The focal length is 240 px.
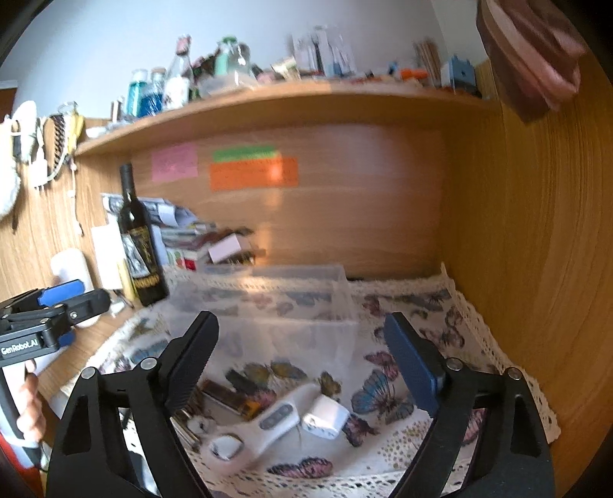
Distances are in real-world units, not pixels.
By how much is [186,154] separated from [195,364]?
53.4 centimetres

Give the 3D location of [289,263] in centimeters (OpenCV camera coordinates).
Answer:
(-2.7, 2.1, 53.8)

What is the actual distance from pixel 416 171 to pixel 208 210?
0.471m

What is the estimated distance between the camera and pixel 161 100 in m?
0.281

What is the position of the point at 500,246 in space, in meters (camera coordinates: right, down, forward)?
(0.270, -0.011, 0.236)

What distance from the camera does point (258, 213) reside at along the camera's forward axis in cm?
50.9

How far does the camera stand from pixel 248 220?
0.516m

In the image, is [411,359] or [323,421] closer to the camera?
[411,359]

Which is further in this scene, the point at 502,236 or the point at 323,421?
the point at 502,236

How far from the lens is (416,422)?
16.6 cm

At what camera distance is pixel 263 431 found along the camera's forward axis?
0.560ft

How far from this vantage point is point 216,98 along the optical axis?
0.778 ft

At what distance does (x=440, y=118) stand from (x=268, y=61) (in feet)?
1.260

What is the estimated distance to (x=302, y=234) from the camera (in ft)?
1.678

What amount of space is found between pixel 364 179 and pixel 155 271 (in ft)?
1.498

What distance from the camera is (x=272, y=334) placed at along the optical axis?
0.869ft

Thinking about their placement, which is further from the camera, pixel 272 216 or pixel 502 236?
pixel 272 216
